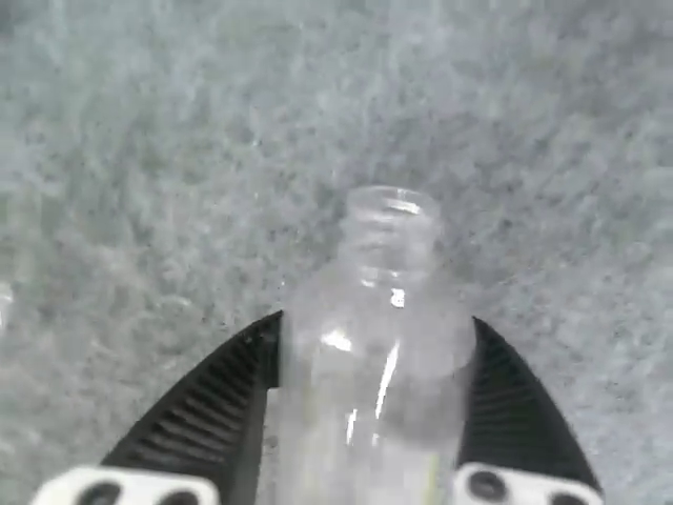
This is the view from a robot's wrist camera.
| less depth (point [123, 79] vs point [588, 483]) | point [588, 483] |
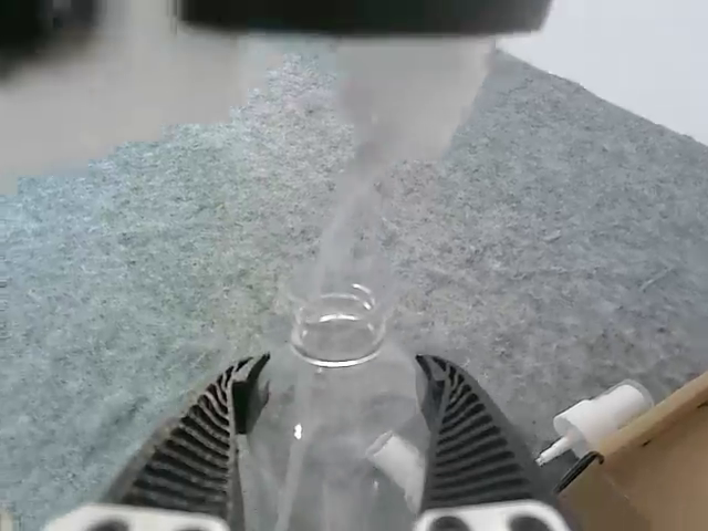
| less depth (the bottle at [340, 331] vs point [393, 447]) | point [393, 447] |
